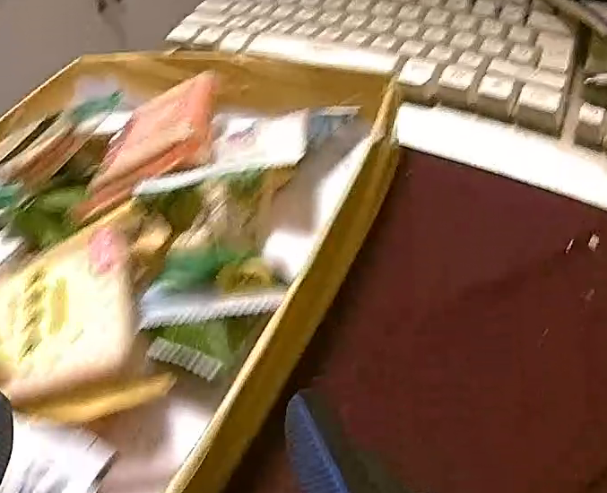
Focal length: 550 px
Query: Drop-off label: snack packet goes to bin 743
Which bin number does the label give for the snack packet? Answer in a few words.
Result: Bin 743
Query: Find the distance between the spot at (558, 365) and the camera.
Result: 19.1 cm
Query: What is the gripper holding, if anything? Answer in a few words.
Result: Nothing that can be seen
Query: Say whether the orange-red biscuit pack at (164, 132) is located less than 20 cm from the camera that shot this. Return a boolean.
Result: False
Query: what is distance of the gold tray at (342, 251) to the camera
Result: 21.1 cm
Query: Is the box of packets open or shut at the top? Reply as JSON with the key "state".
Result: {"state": "open"}
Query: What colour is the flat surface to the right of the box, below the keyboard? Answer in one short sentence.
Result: The surface is dark maroon.
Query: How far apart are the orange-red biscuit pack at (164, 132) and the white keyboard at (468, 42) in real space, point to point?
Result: 19.0 cm
